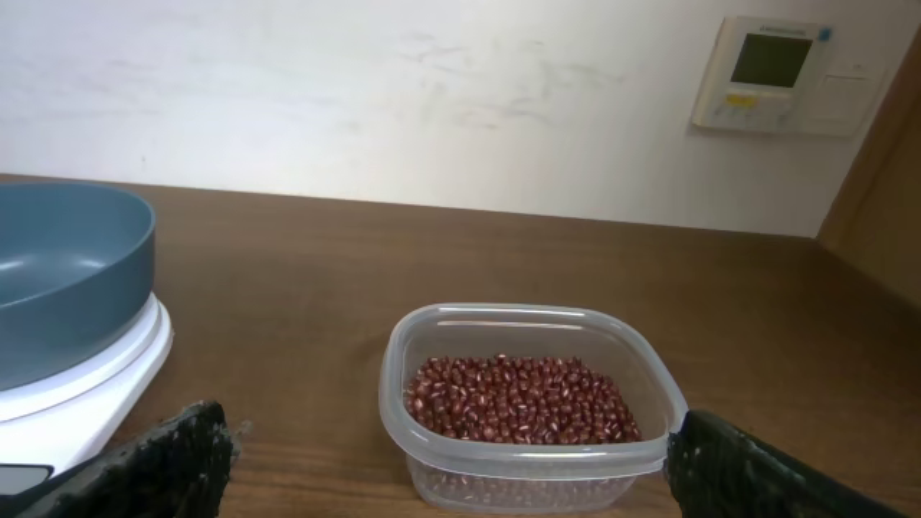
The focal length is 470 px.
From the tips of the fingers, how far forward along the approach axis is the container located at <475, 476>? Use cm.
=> 9.4 cm
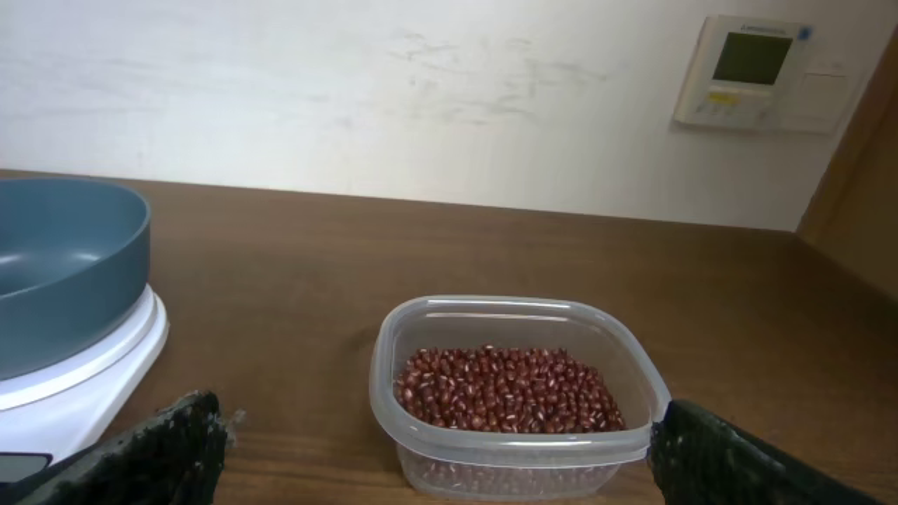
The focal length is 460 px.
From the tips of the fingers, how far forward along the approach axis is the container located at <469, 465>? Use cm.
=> 9.3 cm
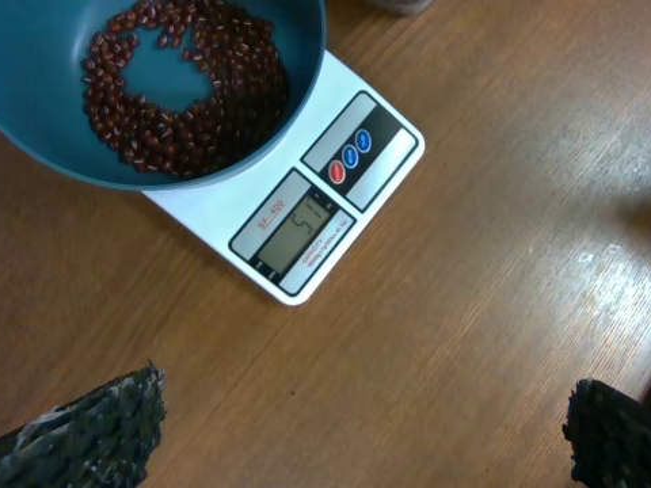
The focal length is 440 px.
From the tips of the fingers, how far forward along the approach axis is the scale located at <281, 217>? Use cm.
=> 19.6 cm
